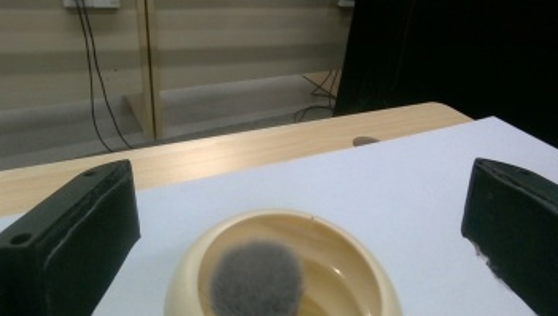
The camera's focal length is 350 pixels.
Please identify which of the cup at (348, 280) and the spot at (449, 240) is nearest the camera. The cup at (348, 280).
Is the spot at (282, 216) farther from the camera than the spot at (476, 91)? (Y/N) N.
Which of the two, the spot at (328, 88) or the spot at (185, 51), is further from the camera? The spot at (328, 88).
Using depth, how far is the spot at (282, 216) from the cup at (348, 280)? 0.05 meters.
